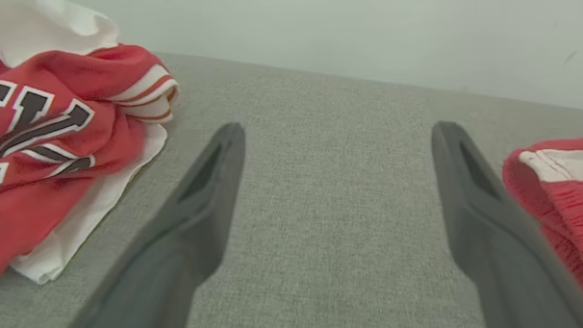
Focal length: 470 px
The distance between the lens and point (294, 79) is 41.5 cm.
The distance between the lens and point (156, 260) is 7.6 cm.
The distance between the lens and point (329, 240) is 24.8 cm.
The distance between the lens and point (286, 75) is 42.1 cm.
